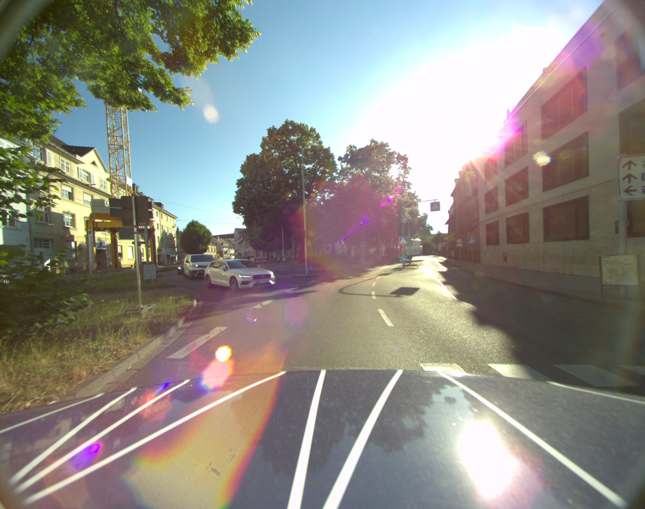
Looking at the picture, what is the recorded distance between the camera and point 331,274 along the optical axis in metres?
18.6

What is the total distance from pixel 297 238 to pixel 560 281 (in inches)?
824

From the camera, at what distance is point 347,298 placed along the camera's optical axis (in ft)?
29.1

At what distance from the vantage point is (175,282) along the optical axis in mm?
15661

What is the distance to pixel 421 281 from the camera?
13.4 m

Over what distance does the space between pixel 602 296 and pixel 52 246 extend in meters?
43.9

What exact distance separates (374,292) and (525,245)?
1303 centimetres

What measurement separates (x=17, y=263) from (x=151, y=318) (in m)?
2.43

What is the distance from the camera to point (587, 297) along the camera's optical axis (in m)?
7.64

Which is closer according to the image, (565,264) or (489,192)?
(565,264)

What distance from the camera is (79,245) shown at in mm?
29157

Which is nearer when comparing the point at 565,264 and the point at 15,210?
the point at 15,210

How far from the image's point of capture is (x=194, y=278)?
51.7 feet

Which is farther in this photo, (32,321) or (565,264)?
(565,264)

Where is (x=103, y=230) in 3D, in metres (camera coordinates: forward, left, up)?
(29.28, 28.43, 3.47)

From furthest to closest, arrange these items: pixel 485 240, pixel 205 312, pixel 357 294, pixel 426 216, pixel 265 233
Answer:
pixel 426 216 > pixel 265 233 > pixel 485 240 > pixel 357 294 > pixel 205 312

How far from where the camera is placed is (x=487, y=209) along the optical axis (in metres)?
21.7

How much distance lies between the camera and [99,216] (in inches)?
1091

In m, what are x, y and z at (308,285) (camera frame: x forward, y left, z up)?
(12.32, 0.82, -1.55)

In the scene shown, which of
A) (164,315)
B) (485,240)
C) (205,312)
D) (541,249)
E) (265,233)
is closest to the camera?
(164,315)

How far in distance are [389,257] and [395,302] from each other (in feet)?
144

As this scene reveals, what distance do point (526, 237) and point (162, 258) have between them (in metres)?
68.3

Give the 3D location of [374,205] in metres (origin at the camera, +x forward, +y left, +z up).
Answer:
(26.74, -6.04, 6.10)
